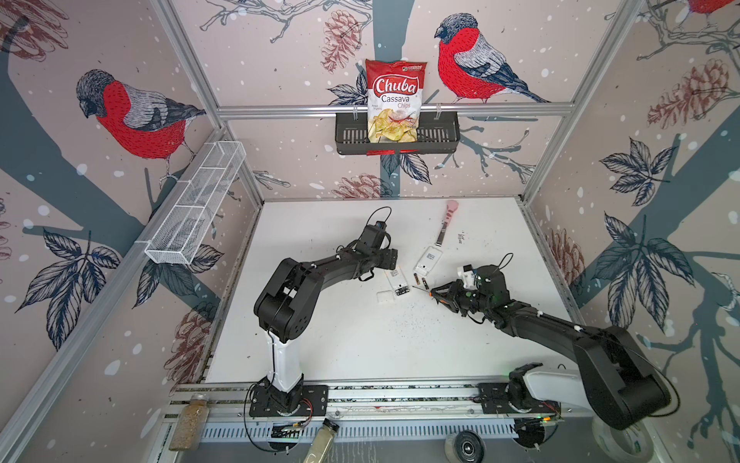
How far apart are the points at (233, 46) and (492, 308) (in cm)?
102.6
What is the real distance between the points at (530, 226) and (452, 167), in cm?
40.7
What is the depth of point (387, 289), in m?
0.96
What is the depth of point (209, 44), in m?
0.81
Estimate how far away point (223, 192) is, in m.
0.83
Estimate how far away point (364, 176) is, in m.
1.20
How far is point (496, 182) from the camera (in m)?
1.23
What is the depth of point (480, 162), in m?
1.16
